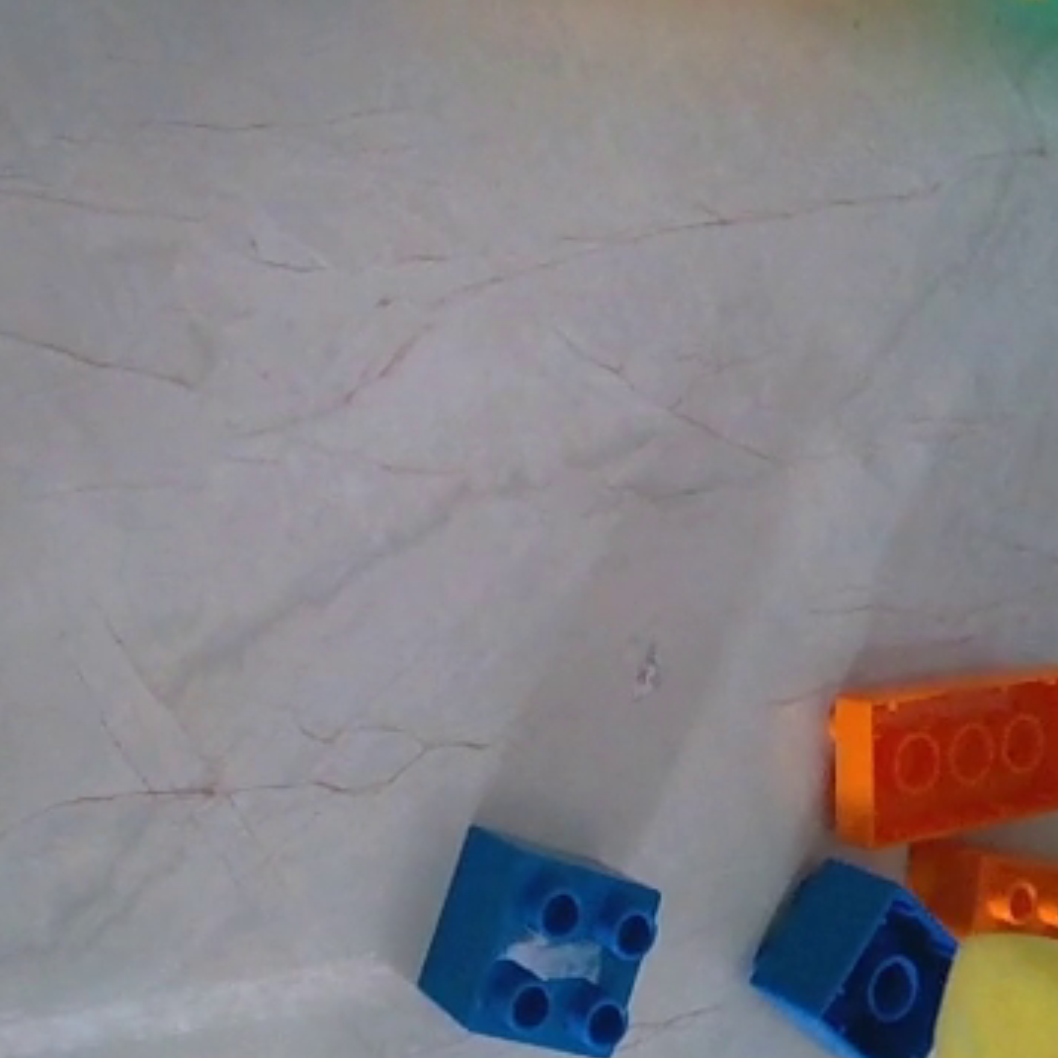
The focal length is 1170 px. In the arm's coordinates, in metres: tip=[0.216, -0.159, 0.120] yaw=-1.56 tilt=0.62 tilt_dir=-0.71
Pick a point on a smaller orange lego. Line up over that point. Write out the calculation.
Smaller orange lego: pixel (946, 757)
Going straight down, the gripper lands at: (108, 780)
Error right in the image ≈ 0.175 m
Error up in the image ≈ -0.009 m
Image right, in the arm's axes = (cos(yaw), sin(yaw)) = (cos(-1.56), sin(-1.56)) = (0.011, -1.000)
Image up, in the arm's axes = (-sin(yaw), cos(yaw)) = (1.000, 0.011)
Move = error right * image right + error up * image up = 0.175 * (0.011, -1.000) + (-0.009) * (1.000, 0.011) = (-0.007, -0.175) m
Target = tip + move = (0.216, -0.159) + (-0.007, -0.175) = (0.209, -0.334) m
Distance to move = sqrt((-0.007)^2 + (-0.175)^2) = 0.175 m
Lined up to begin with (within 0.02 m)? 0.175 >= 0.02, so no
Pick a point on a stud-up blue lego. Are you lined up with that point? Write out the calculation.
Stud-up blue lego: pixel (546, 935)
Going straight down, the gripper lands at: (108, 780)
Error right in the image ≈ 0.068 m
Error up in the image ≈ -0.028 m
Image right, in the arm's axes = (cos(yaw), sin(yaw)) = (cos(-1.56), sin(-1.56)) = (0.011, -1.000)
Image up, in the arm's axes = (-sin(yaw), cos(yaw)) = (1.000, 0.011)
Move = error right * image right + error up * image up = 0.068 * (0.011, -1.000) + (-0.028) * (1.000, 0.011) = (-0.027, -0.068) m
Target = tip + move = (0.216, -0.159) + (-0.027, -0.068) = (0.189, -0.227) m
Distance to move = sqrt((-0.027)^2 + (-0.068)^2) = 0.073 m
Lined up (within 0.02 m)? 0.073 >= 0.02, so no
